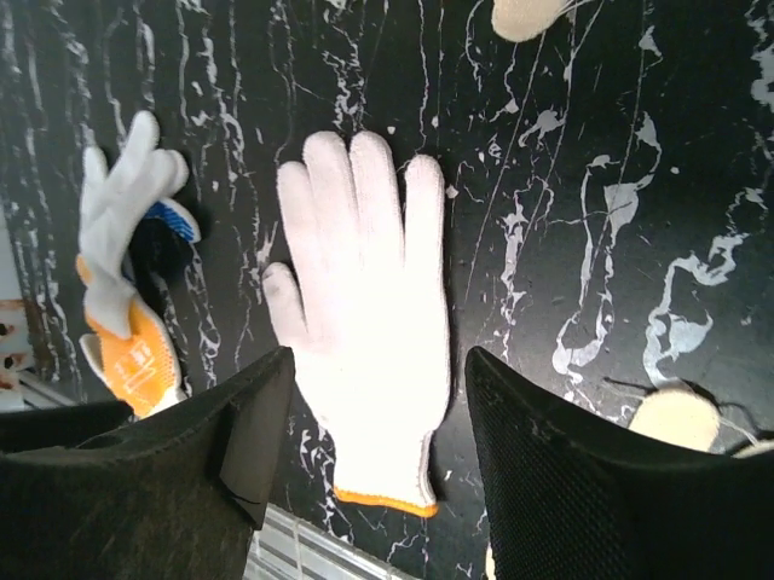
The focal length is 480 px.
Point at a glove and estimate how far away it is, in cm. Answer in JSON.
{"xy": [367, 337], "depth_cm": 28.7}
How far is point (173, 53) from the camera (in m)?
0.337
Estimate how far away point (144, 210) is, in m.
0.354
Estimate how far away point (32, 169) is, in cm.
50.3
